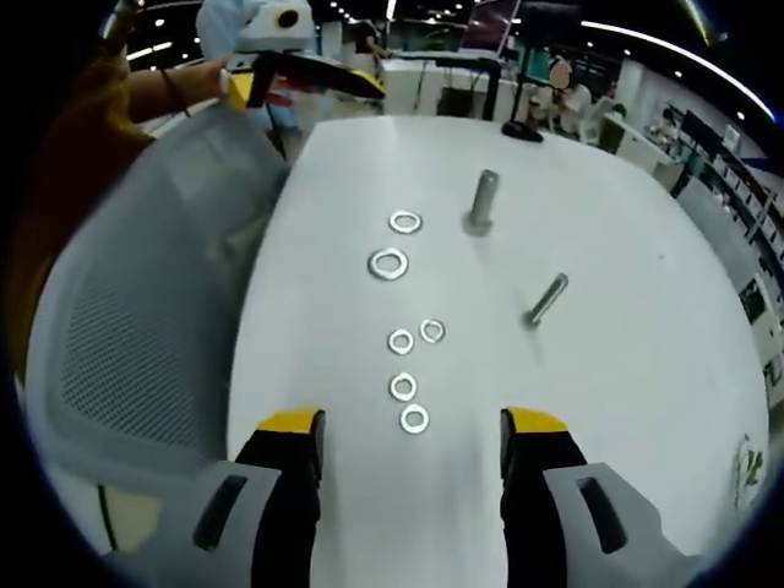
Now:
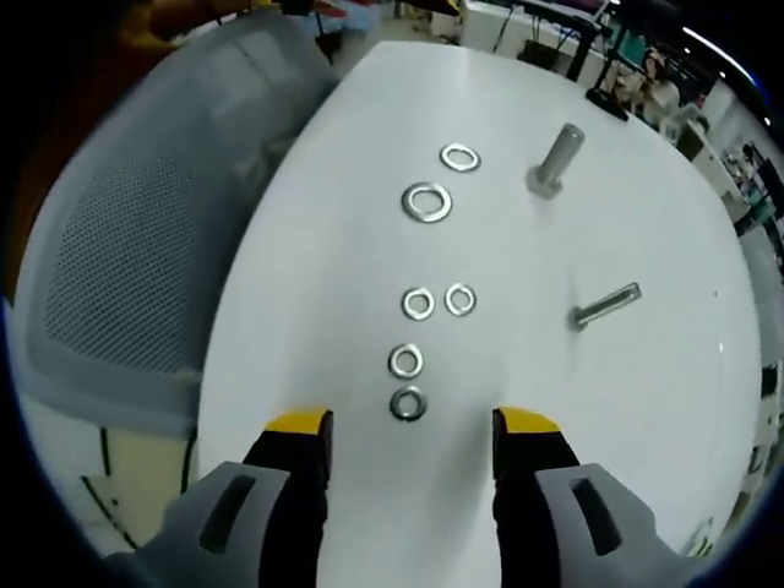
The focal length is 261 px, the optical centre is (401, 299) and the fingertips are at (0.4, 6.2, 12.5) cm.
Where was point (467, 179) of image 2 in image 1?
[415, 238]
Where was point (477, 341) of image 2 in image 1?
[453, 358]
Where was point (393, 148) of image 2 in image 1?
[350, 225]
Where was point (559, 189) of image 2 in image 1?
[491, 225]
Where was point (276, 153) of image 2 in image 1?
[250, 244]
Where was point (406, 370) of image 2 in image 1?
[404, 394]
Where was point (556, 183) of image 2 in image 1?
[487, 221]
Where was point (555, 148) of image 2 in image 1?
[478, 194]
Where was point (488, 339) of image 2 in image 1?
[462, 355]
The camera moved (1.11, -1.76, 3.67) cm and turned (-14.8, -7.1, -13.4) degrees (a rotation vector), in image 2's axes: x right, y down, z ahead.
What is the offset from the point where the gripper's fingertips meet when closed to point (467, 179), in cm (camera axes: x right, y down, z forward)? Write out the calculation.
Match in image 1: (415, 238)
Lens distortion: too large to triangulate
Depth ≈ 18.1 cm
Right of the camera ≈ 5.0 cm
Down from the camera ≈ -9.2 cm
From the fingertips = (right, down, depth) - fingertips = (5.0, -9.2, 18.1) - (0.4, 6.2, 12.5) = (4.6, -15.4, 5.6) cm
Between the fingers? no
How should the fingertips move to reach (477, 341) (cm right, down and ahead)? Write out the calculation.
Match in image 1: (453, 358)
Lens distortion: small
Without the rotation = (453, 358) rotated by (14.8, 7.1, 13.4) degrees = (478, 305)
Disparity in y = 305 - 341 = -36 px
Pixels from centre = 305 - 299 = 6 px
Depth = (focal length · move down - pixels from centre · move ahead) / disparity = (261 · (-1.76) - 6 · 3.67) / (-36) = (-459.36 - 22.02) / (-36) = -481.38 / (-36) = 13.4 cm
Right of the camera = (x - centre x) · depth / focal length = (477 - 401) · 13.4 / 261 = 3.9 cm
Down from the camera = (y - centre y) · depth / focal length = (341 - 299) · 13.4 / 261 = 2.2 cm
From the fingertips = (right, down, depth) - fingertips = (3.9, 2.2, 13.4) - (0.4, 6.2, 12.5) = (3.5, -4.0, 0.9) cm
Between the fingers? no
